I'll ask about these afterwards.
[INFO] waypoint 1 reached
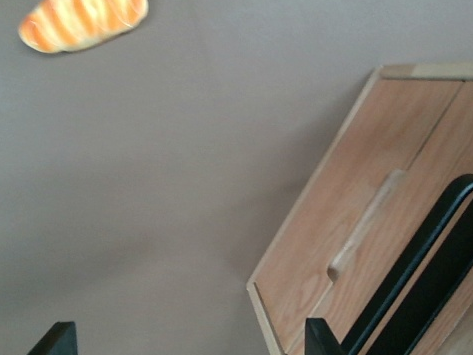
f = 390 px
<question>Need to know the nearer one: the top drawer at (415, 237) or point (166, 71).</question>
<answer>the top drawer at (415, 237)</answer>
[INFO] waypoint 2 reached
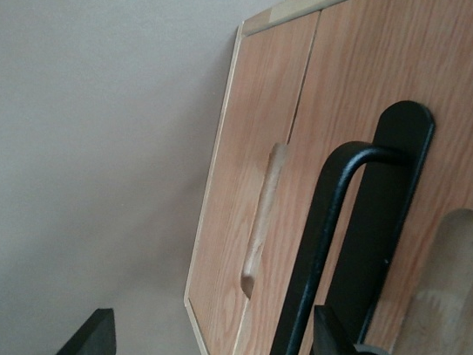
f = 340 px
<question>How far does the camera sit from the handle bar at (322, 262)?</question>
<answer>0.126 m</answer>
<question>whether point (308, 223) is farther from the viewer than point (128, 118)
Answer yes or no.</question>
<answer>no</answer>
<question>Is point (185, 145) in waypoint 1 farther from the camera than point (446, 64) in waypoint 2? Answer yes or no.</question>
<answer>yes</answer>
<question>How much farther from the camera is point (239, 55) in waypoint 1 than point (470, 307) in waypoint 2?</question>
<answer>0.325 m</answer>
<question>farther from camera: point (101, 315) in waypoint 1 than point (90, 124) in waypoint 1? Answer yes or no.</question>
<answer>yes</answer>
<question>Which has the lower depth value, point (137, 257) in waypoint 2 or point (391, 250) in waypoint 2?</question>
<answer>point (391, 250) in waypoint 2</answer>
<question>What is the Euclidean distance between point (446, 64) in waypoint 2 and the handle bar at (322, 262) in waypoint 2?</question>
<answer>0.084 m</answer>
